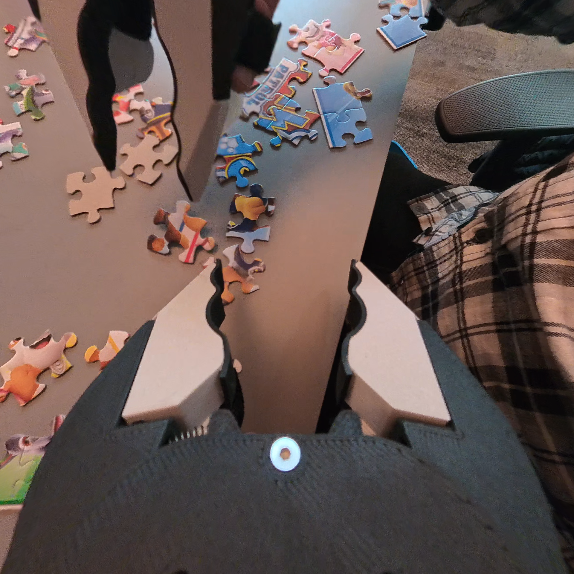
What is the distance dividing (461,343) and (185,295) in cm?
22.1

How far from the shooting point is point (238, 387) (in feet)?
0.526

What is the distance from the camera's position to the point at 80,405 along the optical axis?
0.203 ft

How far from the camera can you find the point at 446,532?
4.0 centimetres

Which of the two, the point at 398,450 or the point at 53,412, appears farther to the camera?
the point at 53,412

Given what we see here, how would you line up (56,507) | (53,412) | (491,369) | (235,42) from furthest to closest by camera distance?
(491,369) > (53,412) > (235,42) > (56,507)

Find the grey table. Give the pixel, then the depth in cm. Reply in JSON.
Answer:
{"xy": [295, 341], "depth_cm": 16.8}

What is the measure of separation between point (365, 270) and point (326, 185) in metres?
0.108

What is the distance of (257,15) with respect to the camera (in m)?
0.110

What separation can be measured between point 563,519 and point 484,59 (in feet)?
5.890

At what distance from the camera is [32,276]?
17.8 cm

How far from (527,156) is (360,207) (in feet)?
1.529

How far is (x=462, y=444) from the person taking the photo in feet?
0.178

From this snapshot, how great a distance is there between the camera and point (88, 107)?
0.129m

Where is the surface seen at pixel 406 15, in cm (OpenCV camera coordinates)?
(12.0, -27.2, 24.2)

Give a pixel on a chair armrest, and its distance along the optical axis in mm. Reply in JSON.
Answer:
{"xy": [509, 102], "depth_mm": 324}

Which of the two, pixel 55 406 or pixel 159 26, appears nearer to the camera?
pixel 159 26

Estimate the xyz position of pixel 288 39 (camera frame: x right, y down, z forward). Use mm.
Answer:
(1, -242, 235)

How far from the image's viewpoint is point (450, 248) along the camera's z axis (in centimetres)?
23.5
